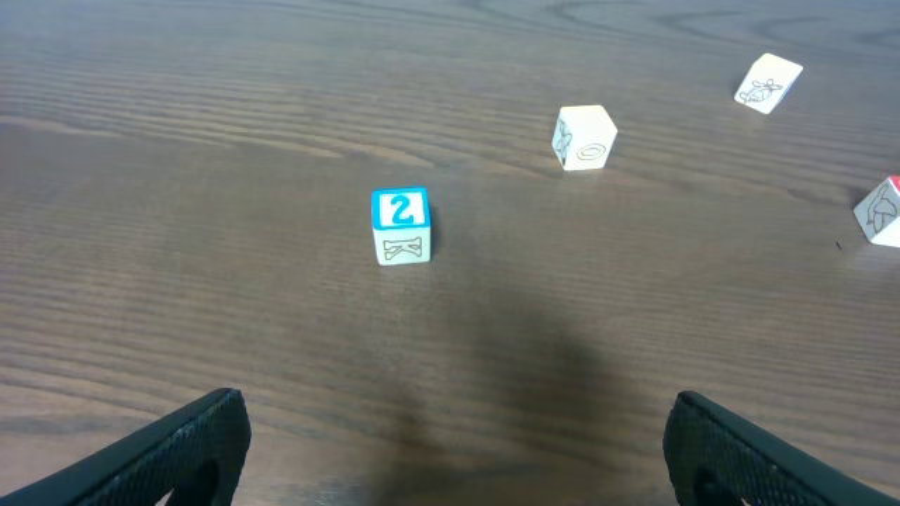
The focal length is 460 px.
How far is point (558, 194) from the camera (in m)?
0.296
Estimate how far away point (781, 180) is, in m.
0.312
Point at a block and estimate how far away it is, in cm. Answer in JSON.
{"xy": [585, 132], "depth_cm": 29.0}
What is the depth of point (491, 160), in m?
0.314
